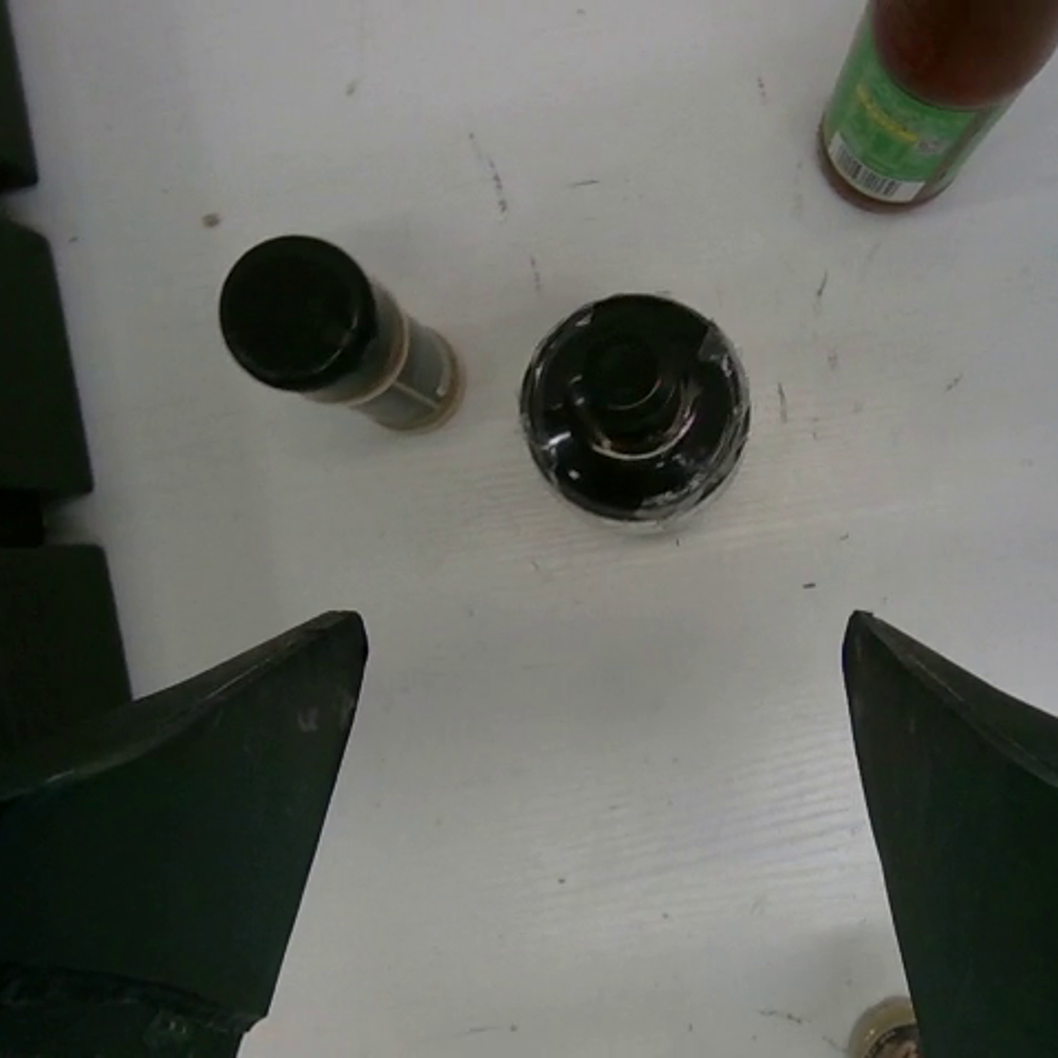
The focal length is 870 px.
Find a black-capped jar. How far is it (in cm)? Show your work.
Location: (316, 331)
Endpoints: (321, 401), (365, 274)
Span in pixels = sqrt((365 - 321)^2 + (401 - 274)^2) = 134 px
Actual span: about 3.6 cm
Depth = focal length * actual span / span in pixels = 870 * 3.6 / 134 = 23.4 cm
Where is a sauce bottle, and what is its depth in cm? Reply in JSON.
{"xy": [933, 71], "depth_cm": 22.8}
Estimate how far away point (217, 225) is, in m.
0.329
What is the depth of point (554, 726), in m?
0.325
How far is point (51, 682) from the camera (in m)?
0.278
